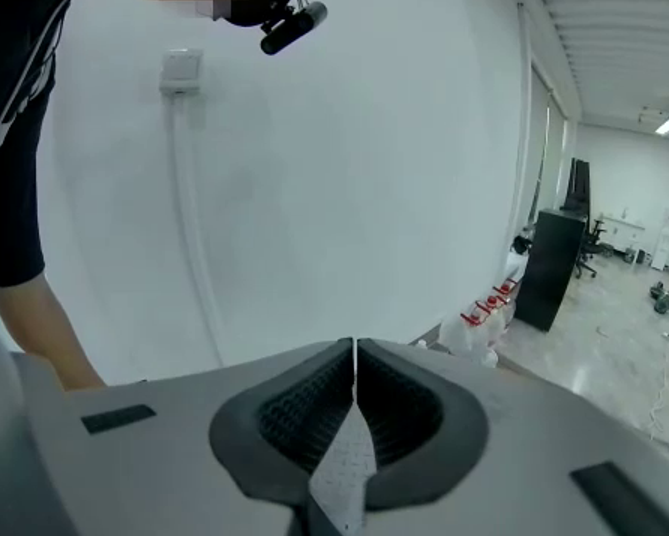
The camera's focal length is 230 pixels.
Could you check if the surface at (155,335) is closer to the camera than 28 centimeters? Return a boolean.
false

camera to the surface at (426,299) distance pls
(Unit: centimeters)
The depth is 109.4 centimeters.

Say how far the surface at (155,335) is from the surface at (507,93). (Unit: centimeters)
Around 195.2 centimeters.

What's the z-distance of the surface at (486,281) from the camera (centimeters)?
Approximately 153.8 centimeters.

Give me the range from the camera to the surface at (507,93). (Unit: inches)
I'd estimate 34.2 inches.

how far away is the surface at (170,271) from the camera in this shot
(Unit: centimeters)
47.5 centimeters or so.

